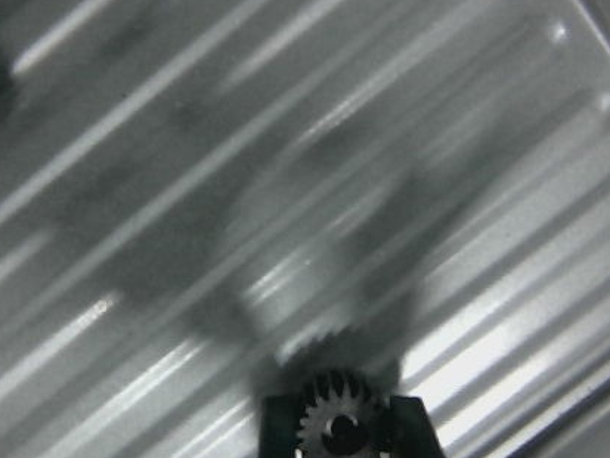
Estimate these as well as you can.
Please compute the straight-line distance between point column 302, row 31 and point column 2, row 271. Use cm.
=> 8.4 cm
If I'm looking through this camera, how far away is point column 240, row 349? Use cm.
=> 16.1 cm
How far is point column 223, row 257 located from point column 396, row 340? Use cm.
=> 4.5 cm
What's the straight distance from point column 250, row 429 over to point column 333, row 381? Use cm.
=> 2.5 cm
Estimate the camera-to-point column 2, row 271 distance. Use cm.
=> 15.1 cm
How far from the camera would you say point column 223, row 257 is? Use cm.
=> 15.5 cm
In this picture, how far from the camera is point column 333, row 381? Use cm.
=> 15.7 cm
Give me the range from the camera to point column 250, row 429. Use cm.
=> 16.6 cm
